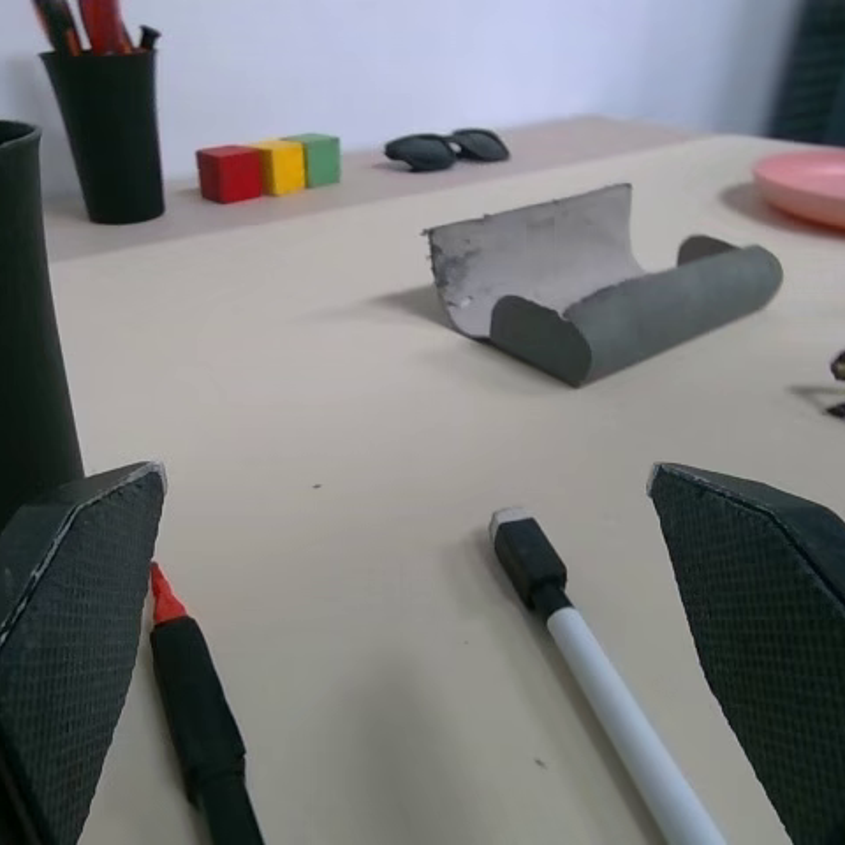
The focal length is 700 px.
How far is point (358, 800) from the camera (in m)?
0.137
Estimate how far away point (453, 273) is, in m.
0.343
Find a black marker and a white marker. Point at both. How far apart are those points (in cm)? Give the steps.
Black marker: at (192, 705), depth ≈ 15.1 cm
White marker: at (608, 685), depth ≈ 15.3 cm
Difference across the image ≈ 9.2 cm
Depth difference = 15.3 − 15.1 = 0.2 cm
Distance = √(difference across the image² + depth difference²) = √(9.2² + 0.2²) = 9.2 cm
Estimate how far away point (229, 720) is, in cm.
14.9
